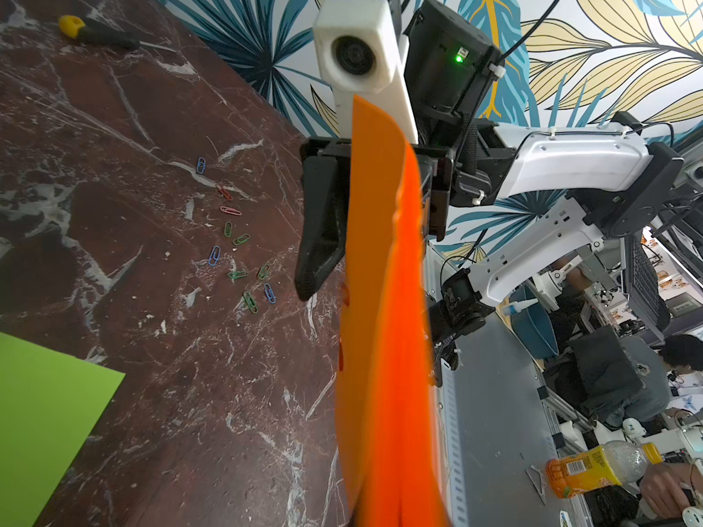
right of the claw: the lime green document?
A. Yes
B. No
B
Tell me whether the jaws would still fall short of the lime green document once pushed 20 cm along their axis.
A. No
B. Yes
A
